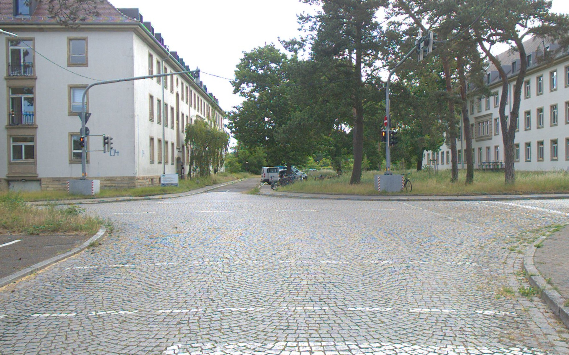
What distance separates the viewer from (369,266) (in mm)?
8271

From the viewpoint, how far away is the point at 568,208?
1925 centimetres

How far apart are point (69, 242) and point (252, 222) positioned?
5.33m

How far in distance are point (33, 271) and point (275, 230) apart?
5977 millimetres

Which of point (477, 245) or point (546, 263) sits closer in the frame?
point (546, 263)

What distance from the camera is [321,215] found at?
57.7ft

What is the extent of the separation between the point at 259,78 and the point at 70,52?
16.5 meters

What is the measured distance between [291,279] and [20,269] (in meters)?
4.51

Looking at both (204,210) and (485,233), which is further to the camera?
(204,210)

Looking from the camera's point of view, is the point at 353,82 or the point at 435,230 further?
the point at 353,82

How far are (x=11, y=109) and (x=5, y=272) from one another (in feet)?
120

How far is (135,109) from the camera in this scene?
4065 cm

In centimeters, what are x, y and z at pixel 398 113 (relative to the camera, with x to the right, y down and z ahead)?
(699, -376, 3224)

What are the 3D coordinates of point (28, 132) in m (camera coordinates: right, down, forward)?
(-19.29, -3.26, 40.47)

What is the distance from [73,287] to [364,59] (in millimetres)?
28177

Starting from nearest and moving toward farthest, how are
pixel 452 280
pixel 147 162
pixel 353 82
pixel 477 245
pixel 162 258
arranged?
1. pixel 452 280
2. pixel 162 258
3. pixel 477 245
4. pixel 353 82
5. pixel 147 162

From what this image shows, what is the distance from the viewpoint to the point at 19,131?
1594 inches

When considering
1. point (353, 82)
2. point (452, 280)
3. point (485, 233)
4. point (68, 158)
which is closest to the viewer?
point (452, 280)

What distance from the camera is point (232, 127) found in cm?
4976

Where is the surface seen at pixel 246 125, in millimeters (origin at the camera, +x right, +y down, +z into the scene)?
(-3519, -4628, 49470)

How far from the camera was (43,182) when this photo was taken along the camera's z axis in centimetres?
4050

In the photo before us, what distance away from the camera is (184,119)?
2412 inches

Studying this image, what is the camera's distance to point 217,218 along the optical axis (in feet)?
55.0
